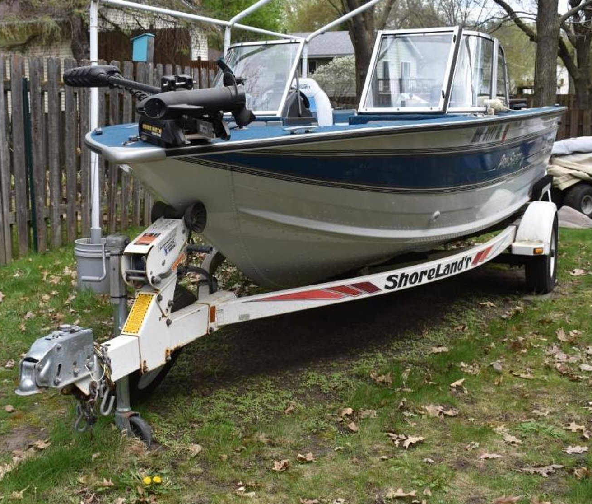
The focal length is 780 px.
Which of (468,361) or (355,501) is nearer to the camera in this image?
(355,501)

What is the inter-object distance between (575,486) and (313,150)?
90.4 inches

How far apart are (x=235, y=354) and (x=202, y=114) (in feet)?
7.60

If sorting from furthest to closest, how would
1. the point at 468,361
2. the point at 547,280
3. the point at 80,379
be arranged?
the point at 547,280 > the point at 468,361 > the point at 80,379

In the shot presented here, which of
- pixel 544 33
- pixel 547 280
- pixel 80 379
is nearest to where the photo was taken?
pixel 80 379

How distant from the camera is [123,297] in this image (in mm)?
4217

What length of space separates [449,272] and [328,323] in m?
1.12

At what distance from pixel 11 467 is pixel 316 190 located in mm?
2329

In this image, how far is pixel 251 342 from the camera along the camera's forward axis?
237 inches

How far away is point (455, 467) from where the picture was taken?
13.2ft

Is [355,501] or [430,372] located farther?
[430,372]

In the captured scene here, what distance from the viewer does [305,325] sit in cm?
641

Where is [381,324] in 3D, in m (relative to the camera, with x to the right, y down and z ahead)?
(0.71, 0.60, 6.46)

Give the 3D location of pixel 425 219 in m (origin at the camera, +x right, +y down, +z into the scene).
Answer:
(0.98, -0.24, 5.92)

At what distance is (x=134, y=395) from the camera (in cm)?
463

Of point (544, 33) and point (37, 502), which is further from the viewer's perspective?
point (544, 33)

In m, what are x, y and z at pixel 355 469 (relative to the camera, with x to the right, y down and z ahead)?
(0.31, 1.11, 4.01)

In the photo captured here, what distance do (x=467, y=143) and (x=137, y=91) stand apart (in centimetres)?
262

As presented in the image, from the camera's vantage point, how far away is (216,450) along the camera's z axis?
4178 mm

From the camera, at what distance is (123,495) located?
12.2ft

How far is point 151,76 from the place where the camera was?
31.7 feet

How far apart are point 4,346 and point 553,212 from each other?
4894mm

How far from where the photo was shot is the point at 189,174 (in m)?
4.20
